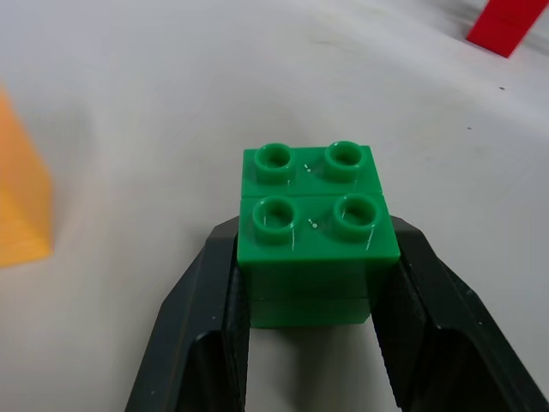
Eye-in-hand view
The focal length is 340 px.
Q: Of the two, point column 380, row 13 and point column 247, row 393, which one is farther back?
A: It's point column 380, row 13.
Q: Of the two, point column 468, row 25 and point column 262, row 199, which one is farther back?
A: It's point column 468, row 25.
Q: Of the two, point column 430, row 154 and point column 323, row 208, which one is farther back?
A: It's point column 430, row 154.
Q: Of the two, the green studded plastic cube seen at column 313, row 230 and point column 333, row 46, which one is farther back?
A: It's point column 333, row 46.
